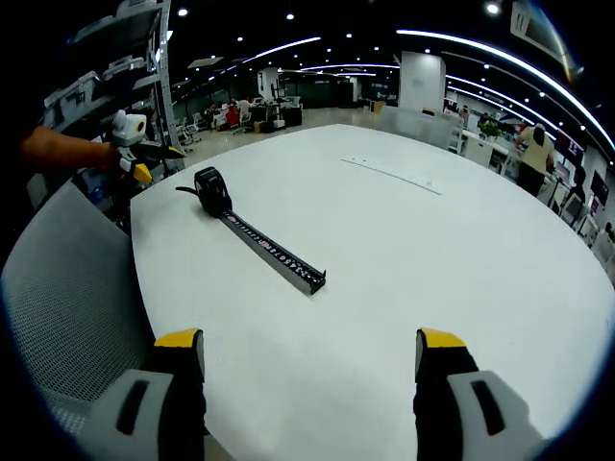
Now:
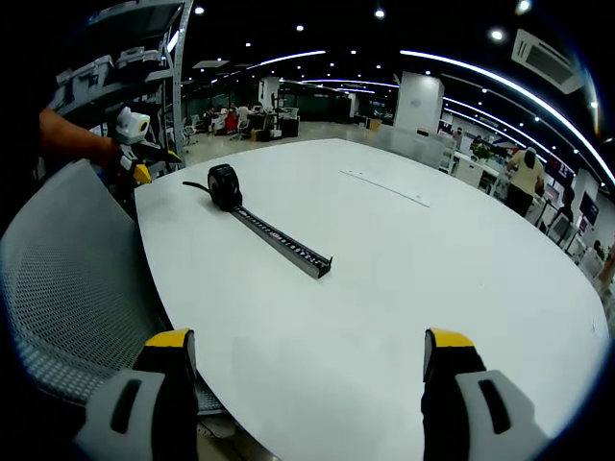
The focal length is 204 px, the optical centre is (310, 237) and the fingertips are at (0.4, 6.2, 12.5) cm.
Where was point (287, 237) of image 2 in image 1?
[277, 246]
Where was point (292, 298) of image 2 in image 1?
[282, 319]
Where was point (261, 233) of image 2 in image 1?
[250, 242]
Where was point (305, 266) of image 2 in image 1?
[296, 280]
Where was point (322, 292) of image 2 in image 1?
[316, 309]
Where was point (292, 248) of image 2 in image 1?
[282, 259]
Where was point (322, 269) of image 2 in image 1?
[315, 284]
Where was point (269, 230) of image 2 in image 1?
[258, 238]
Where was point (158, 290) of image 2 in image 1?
[146, 308]
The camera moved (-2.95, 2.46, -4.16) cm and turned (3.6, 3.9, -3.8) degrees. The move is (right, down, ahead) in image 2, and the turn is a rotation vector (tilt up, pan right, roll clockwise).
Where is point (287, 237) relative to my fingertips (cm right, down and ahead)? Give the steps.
Match in image 1: (277, 246)
Lens distortion: small
Corrected for the turn = (277, 246) rotated by (-3.6, -3.9, 3.8) degrees = (261, 256)
Parallax in x = 261 − 287 = -26 px
Pixels from centre = 261 − 310 = -49 px
Depth = (focal length × move right − pixels from centre × move ahead) / parallax = (204 × (-2.95) − (-49) × (-4.16)) / (-26) = (-601.8 − 203.84) / (-26) = -805.64 / (-26) = 31.0 cm
Right of the camera = (x − centre x) × depth / focal length = (287 − 310) × 31.0 / 204 = -3.5 cm
Down from the camera = (y − centre y) × depth / focal length = (237 − 237) × 31.0 / 204 = 0.0 cm
Offset = (right, down, depth) − fingertips = (-3.5, 0.0, 31.0) − (0.4, 6.2, 12.5) = (-3.9, -6.2, 18.5) cm
Between the fingers? no
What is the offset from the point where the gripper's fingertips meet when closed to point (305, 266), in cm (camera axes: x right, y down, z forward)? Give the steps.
Match in image 1: (296, 280)
Lens distortion: small
Corrected for the turn = (296, 280) rotated by (-3.6, -3.9, 3.8) degrees = (278, 292)
Parallax in x = 278 − 305 = -27 px
Pixels from centre = 278 − 310 = -32 px
Depth = (focal length × move right − pixels from centre × move ahead) / parallax = (204 × (-2.95) − (-32) × (-4.16)) / (-27) = (-601.8 − 133.12) / (-27) = -734.92 / (-27) = 27.2 cm
Right of the camera = (x − centre x) × depth / focal length = (305 − 310) × 27.2 / 204 = -0.7 cm
Down from the camera = (y − centre y) × depth / focal length = (266 − 237) × 27.2 / 204 = 3.9 cm
Offset = (right, down, depth) − fingertips = (-0.7, 3.9, 27.2) − (0.4, 6.2, 12.5) = (-1.1, -2.3, 14.7) cm
Between the fingers? no
